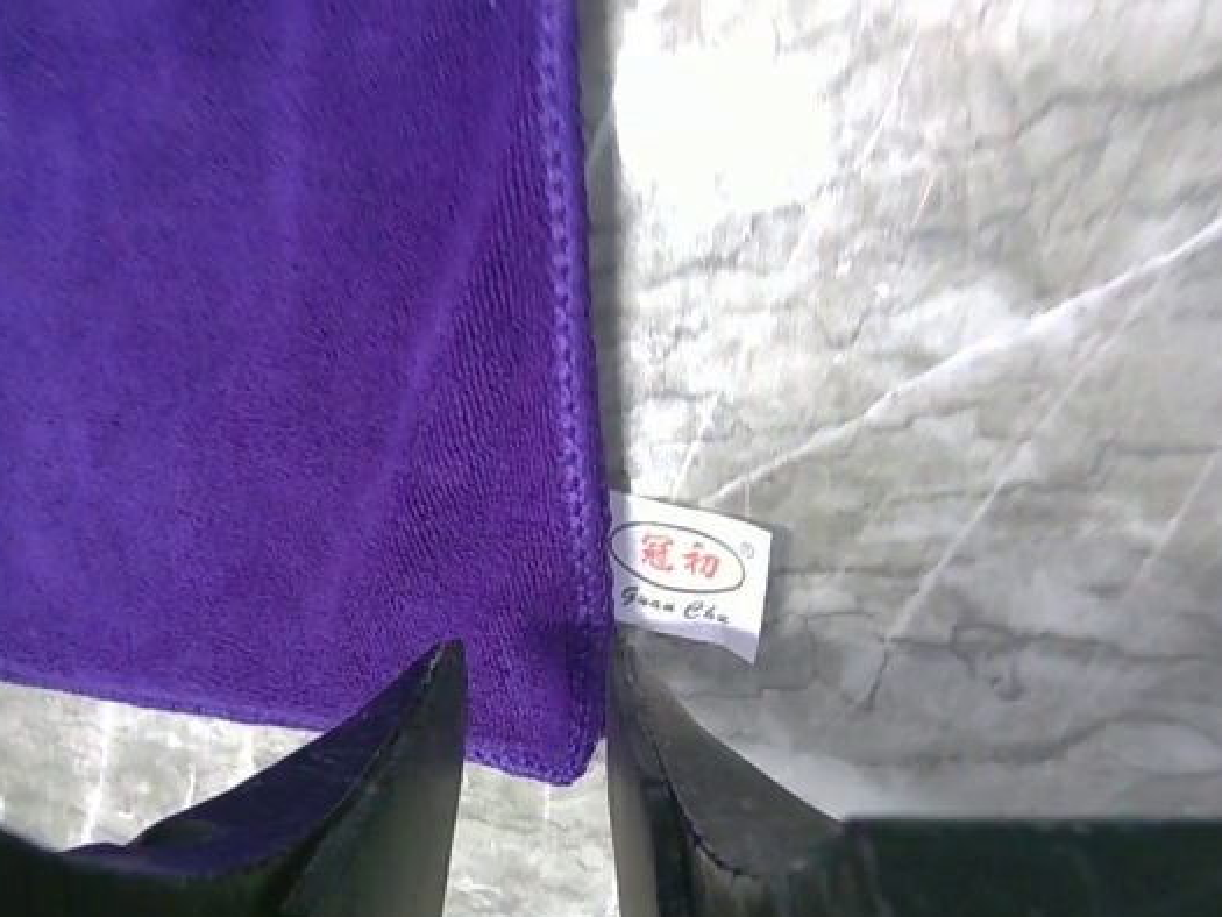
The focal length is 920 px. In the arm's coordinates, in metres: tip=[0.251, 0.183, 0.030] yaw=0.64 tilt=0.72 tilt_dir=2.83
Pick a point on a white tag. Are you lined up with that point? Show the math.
White tag: at (690, 569)
Where the gripper would land if lowered vertically: (565, 641)
Offset right in the picture ≈ 0.020 m
Offset up in the picture ≈ 0.014 m
Picture right, in the arm's axes = (cos(yaw), sin(yaw)) = (cos(0.64), sin(0.64)) = (0.802, 0.597)
Picture up, in the arm's axes = (-sin(yaw), cos(yaw)) = (-0.597, 0.802)
Move = offset right × picture right + offset up × picture up = 0.020 × (0.802, 0.597) + 0.014 × (-0.597, 0.802) = (0.008, 0.023) m
New position = tip + move = (0.251, 0.183) + (0.008, 0.023) = (0.259, 0.206) m
Distance to move = √(0.008² + 0.023²) = 0.024 m
Lined up (within 0.02 m)? 0.024 ≥ 0.02, so no
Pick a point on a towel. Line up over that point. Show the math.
Towel: at (203, 413)
Where the gripper would land if lowered vertically: (565, 641)
Offset right in the picture ≈ -0.079 m
Offset up in the picture ≈ 0.035 m
Picture right, in the arm's axes = (cos(yaw), sin(yaw)) = (cos(0.64), sin(0.64)) = (0.802, 0.597)
Picture up, in the arm's axes = (-sin(yaw), cos(yaw)) = (-0.597, 0.802)
Move = offset right × picture right + offset up × picture up = -0.079 × (0.802, 0.597) + 0.035 × (-0.597, 0.802) = (-0.084, -0.019) m
New position = tip + move = (0.251, 0.183) + (-0.084, -0.019) = (0.167, 0.164) m
Distance to move = √((-0.084)² + (-0.019)²) = 0.086 m
Lined up before the move (within 0.02 m)? 0.086 ≥ 0.02, so no
